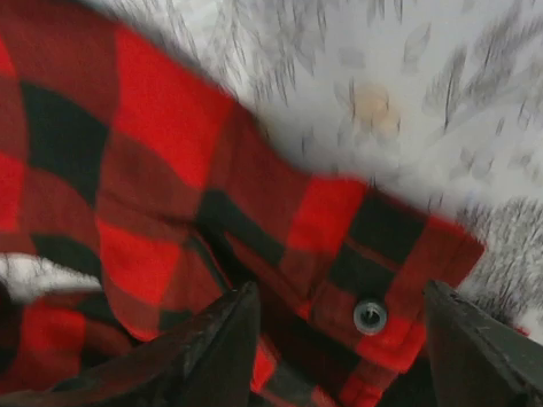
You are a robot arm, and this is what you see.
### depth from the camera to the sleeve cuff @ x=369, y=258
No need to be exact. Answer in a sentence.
The sleeve cuff @ x=369, y=258 lies at roughly 16 centimeters from the camera.

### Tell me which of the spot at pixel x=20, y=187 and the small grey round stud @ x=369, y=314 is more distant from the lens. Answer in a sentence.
Of the spot at pixel x=20, y=187 and the small grey round stud @ x=369, y=314, the one sitting further away is the spot at pixel x=20, y=187.

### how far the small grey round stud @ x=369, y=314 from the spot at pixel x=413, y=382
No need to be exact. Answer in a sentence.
Measured point to point, the small grey round stud @ x=369, y=314 and the spot at pixel x=413, y=382 are 4 centimeters apart.

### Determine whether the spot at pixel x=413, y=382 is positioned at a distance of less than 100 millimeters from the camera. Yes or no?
no

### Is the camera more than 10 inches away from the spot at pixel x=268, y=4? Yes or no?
no

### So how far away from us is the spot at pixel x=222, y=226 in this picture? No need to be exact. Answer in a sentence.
The z-distance from the camera to the spot at pixel x=222, y=226 is 18 centimeters.

